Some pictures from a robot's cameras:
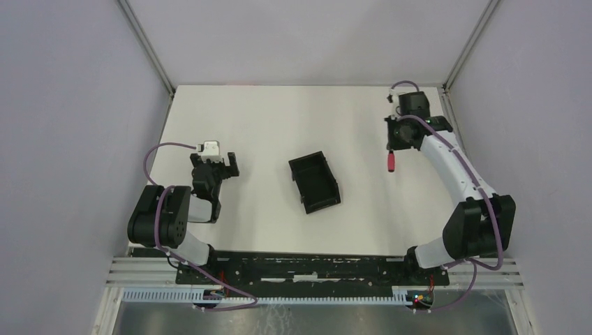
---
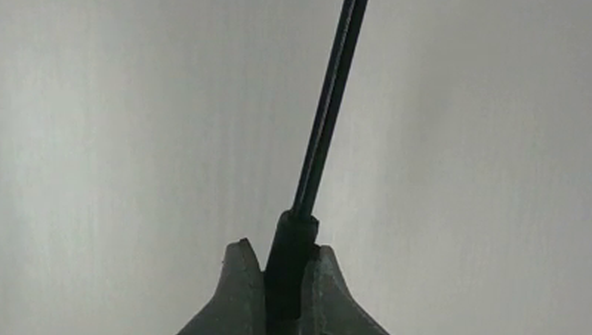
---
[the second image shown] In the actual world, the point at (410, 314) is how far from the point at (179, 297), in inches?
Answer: 4.5in
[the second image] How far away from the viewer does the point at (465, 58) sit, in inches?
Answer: 11.1in
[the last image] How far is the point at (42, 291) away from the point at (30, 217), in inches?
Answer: 1.5in
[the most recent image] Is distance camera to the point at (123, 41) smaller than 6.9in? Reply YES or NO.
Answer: NO
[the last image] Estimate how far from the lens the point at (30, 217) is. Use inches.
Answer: 11.7in
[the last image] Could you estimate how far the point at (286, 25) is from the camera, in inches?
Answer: 10.8in
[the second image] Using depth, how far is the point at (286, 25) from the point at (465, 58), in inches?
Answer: 3.1in
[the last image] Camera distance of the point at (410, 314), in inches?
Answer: 12.4in
